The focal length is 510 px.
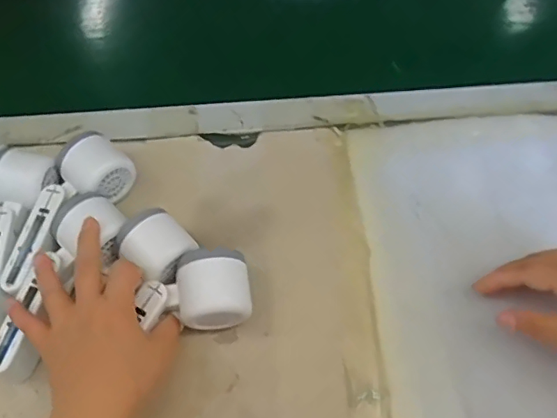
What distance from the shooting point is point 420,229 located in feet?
1.567

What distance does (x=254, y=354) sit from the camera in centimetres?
42.1

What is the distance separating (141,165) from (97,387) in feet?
0.775

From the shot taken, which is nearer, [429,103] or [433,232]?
[433,232]

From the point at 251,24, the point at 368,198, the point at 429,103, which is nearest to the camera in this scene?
the point at 368,198

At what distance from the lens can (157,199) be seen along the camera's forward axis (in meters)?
0.503

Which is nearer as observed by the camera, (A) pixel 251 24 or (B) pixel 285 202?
(B) pixel 285 202

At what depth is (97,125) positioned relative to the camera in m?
0.544

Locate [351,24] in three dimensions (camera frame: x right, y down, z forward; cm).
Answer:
(13.6, -34.8, 99.2)

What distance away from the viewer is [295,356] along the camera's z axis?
421 millimetres

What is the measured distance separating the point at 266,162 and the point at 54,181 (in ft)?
0.677

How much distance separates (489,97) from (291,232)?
258 mm

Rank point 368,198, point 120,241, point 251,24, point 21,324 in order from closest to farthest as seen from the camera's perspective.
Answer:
point 21,324 < point 120,241 < point 368,198 < point 251,24

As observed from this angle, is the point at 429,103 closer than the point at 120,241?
No

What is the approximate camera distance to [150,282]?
0.413m

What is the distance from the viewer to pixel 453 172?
0.496 m

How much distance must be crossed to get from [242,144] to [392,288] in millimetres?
206

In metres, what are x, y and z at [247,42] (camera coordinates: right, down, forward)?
(-0.066, -0.345, 1.073)

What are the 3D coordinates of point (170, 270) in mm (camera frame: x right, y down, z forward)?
(-90, 51, 422)

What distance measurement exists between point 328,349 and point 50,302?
0.225 m

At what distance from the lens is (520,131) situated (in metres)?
0.511

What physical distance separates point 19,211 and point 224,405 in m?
0.255

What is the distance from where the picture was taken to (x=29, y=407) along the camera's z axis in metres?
0.407
